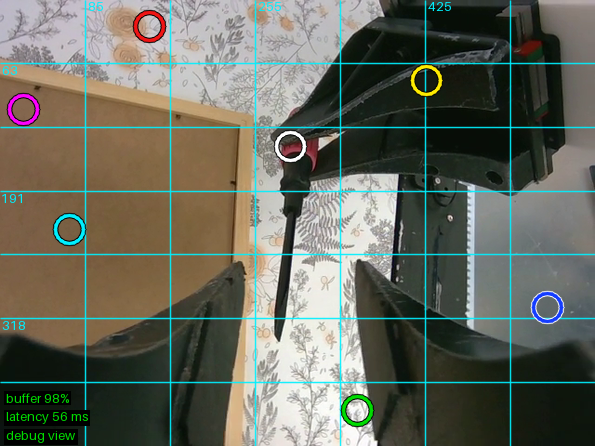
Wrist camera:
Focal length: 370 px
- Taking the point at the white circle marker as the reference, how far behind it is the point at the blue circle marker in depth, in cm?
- 34.3 cm
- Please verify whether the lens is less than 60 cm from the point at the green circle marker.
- Yes
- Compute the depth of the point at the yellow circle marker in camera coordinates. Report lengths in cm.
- 14.3 cm
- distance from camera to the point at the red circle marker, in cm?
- 39.9 cm
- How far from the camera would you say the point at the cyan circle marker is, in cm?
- 31.5 cm
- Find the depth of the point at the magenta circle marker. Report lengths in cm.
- 32.3 cm
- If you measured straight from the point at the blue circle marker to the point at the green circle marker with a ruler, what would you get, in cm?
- 35.3 cm
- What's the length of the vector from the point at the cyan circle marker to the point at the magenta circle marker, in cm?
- 11.7 cm
